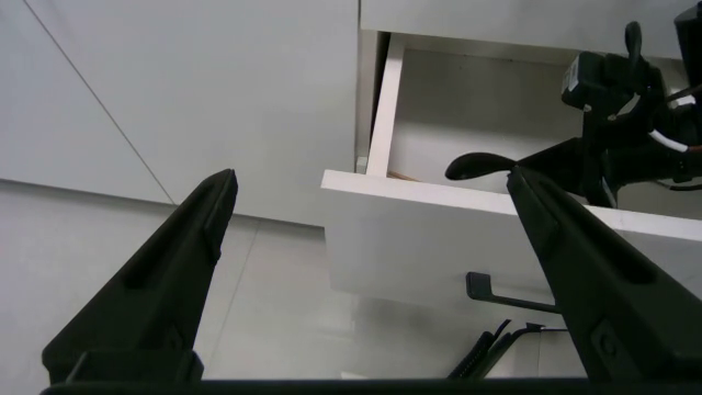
How far back from the lens is point x=115, y=166? Report lengths in centimetres. Reply in plain English. -> The camera sees point x=115, y=166 at a depth of 62.3 centimeters.
what depth is point x=323, y=77 at
Report lengths in centimetres. Reply in plain English. -> The z-distance from the camera to point x=323, y=77 is 41.5 centimeters.
What depth would a depth sensor at the camera report for point x=160, y=65? Report lengths in centimetres. Reply in plain English. -> The depth at point x=160, y=65 is 43.9 centimeters.
From the camera's point of view, is point x=318, y=121 or point x=400, y=189 farther away? Reply in plain English. -> Between point x=318, y=121 and point x=400, y=189, the one that lies farther from the camera is point x=318, y=121.
what depth is point x=163, y=176 at
Report lengths in centimetres. Reply in plain English. -> Along the camera's viewing axis, point x=163, y=176 is 62.2 centimeters out.
From the camera, how far is point x=328, y=135? Report lengths in centimetres. Reply in plain English. -> The camera sees point x=328, y=135 at a depth of 48.5 centimeters.
